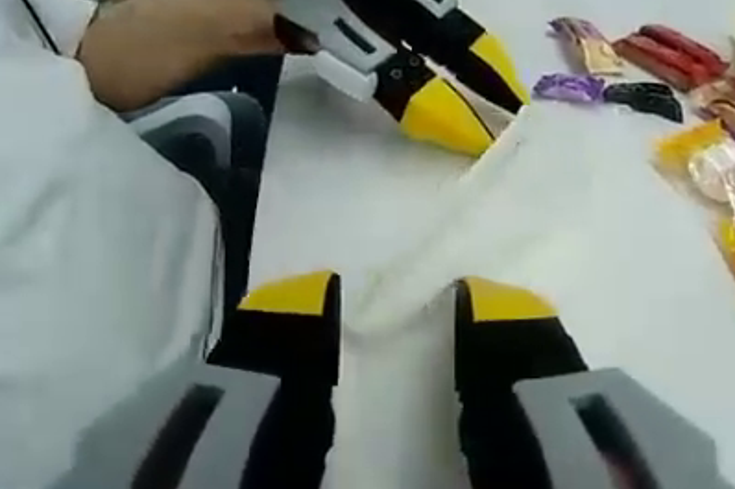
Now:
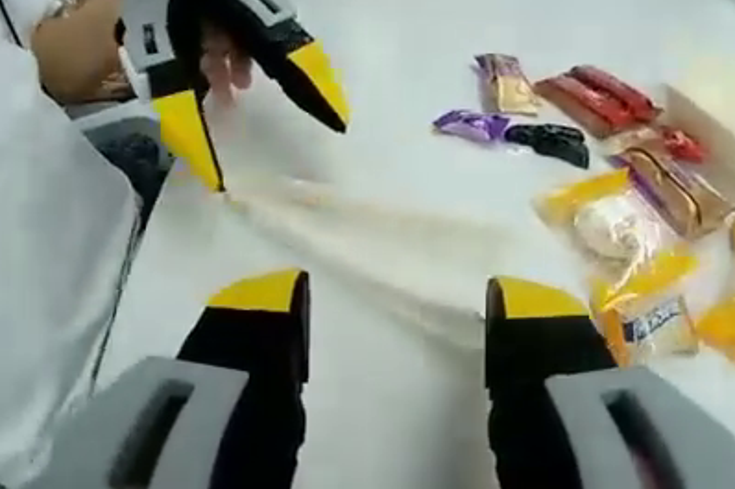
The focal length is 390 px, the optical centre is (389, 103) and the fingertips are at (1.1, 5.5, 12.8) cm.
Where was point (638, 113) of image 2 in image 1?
[711, 67]
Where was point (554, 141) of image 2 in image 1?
[648, 98]
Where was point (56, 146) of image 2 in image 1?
[120, 159]
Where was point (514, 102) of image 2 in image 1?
[600, 63]
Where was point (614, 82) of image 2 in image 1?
[681, 38]
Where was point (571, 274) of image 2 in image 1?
[692, 220]
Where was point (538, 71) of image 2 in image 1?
[609, 32]
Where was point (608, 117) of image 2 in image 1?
[688, 72]
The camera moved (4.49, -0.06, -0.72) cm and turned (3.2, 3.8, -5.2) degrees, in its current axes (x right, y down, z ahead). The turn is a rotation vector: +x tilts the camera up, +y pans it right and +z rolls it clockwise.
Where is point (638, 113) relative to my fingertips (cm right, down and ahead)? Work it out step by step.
Same point in image 1: (711, 67)
Lens distortion: too large to triangulate
Estimated depth ≈ 23.0 cm
Right of the camera ≈ 17.2 cm
Down from the camera ≈ 0.7 cm
From the fingertips = (right, down, depth) - fingertips = (17.2, 0.7, 23.0) - (1.1, 5.5, 12.8) = (16.1, -4.8, 10.2) cm
Is that point where the fingertips would close? no
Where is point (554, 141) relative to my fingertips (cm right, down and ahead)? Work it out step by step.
Same point in image 1: (648, 98)
Lens distortion: too large to triangulate
Estimated depth ≈ 20.9 cm
Right of the camera ≈ 9.5 cm
Down from the camera ≈ 2.1 cm
From the fingertips = (right, down, depth) - fingertips = (9.5, 2.1, 20.9) - (1.1, 5.5, 12.8) = (8.4, -3.4, 8.1) cm
Is that point where the fingertips would close? no
